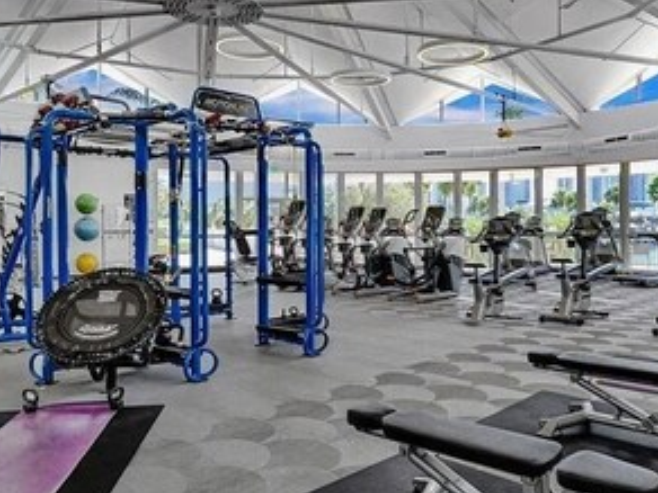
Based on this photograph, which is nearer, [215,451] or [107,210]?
[215,451]

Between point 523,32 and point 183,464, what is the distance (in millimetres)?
12279

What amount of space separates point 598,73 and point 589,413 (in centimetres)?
1236

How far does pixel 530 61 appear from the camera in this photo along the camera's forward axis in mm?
14208

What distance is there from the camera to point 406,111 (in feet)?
57.7

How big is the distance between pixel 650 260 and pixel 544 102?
4.81 meters

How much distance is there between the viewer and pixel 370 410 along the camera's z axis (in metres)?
2.92

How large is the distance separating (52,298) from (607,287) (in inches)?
427

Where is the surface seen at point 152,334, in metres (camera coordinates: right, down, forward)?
(-1.24, 0.61, 4.64)

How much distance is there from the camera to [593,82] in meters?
14.6

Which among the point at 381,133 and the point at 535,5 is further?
the point at 381,133

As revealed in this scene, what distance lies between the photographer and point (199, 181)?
5893 millimetres

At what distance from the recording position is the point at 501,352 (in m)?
6.42

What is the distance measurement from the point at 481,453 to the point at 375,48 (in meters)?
13.6

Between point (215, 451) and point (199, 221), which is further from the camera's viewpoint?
point (199, 221)

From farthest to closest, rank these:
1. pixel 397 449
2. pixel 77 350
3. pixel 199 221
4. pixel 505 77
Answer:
pixel 505 77 > pixel 199 221 > pixel 77 350 > pixel 397 449

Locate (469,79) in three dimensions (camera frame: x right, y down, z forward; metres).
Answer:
(3.71, -4.37, 16.42)

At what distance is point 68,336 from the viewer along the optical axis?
471 centimetres

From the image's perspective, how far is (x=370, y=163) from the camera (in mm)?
17884

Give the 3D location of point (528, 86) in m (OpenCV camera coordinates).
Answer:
(4.81, -3.86, 15.05)

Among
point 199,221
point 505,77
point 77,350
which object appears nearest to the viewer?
point 77,350

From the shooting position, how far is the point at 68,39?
1446cm

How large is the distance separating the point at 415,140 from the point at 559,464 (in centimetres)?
1582
